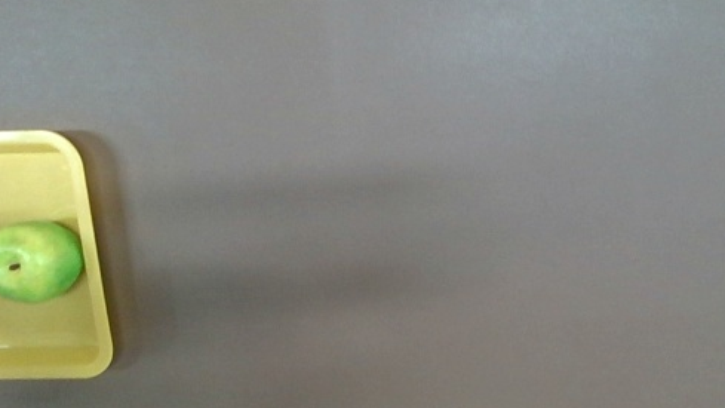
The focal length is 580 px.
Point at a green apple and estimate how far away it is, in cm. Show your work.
Position in the image: (33, 260)
Edge pixels: (31, 221), (31, 301)
Size in the image = 301 − 221 = 80 px
Actual size ≈ 7.8 cm
Depth = focal length × actual size ÷ size in the image = 580 × 7.8 ÷ 80 = 56.5 cm
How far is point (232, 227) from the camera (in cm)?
60.0
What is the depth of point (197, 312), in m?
0.624
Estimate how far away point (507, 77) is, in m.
0.554
